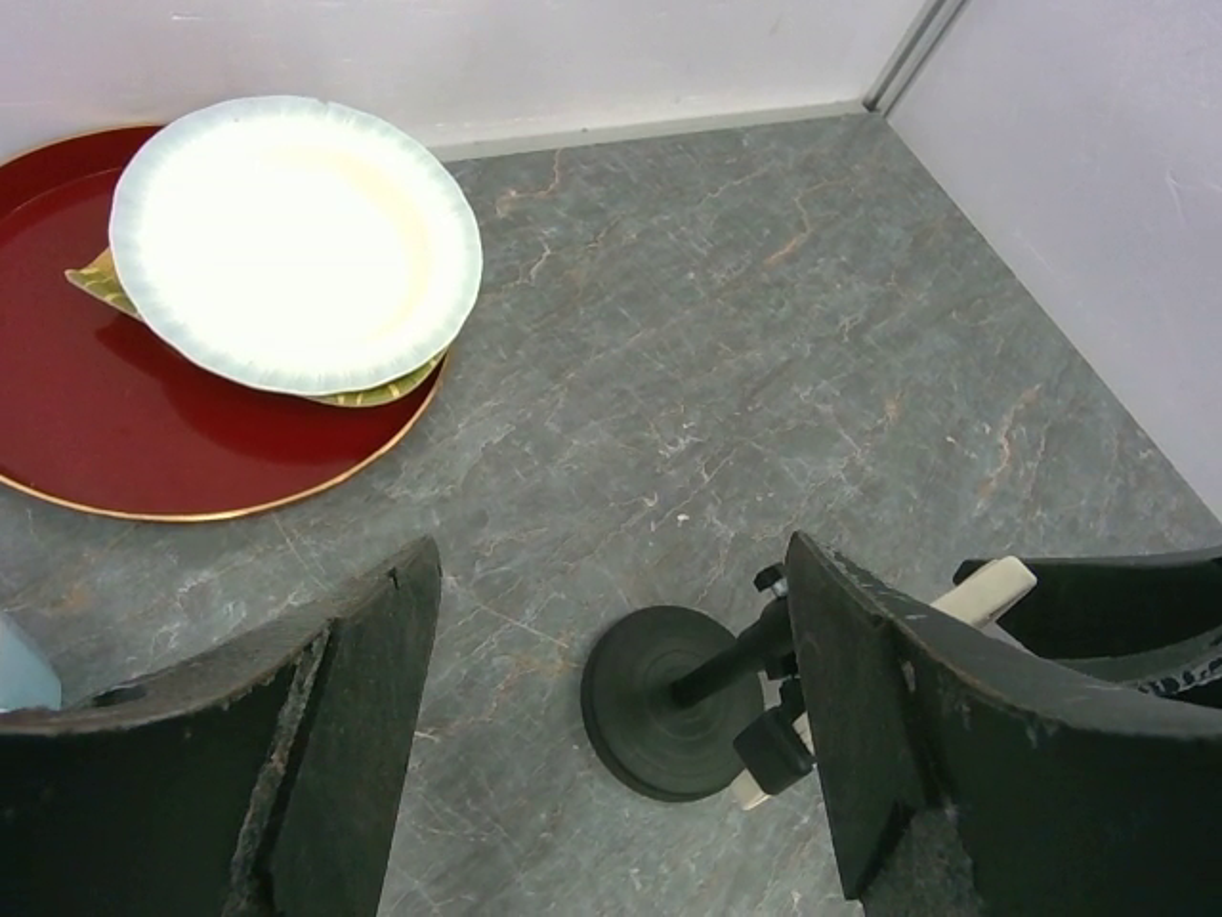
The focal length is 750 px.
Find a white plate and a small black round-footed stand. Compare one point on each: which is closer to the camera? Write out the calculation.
White plate: at (294, 243), depth ≈ 47.8 cm
Small black round-footed stand: at (673, 688), depth ≈ 43.2 cm
Depths: 43.2 < 47.8
Answer: small black round-footed stand
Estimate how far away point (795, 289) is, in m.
0.660
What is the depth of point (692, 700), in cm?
41.8
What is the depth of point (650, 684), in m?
0.432
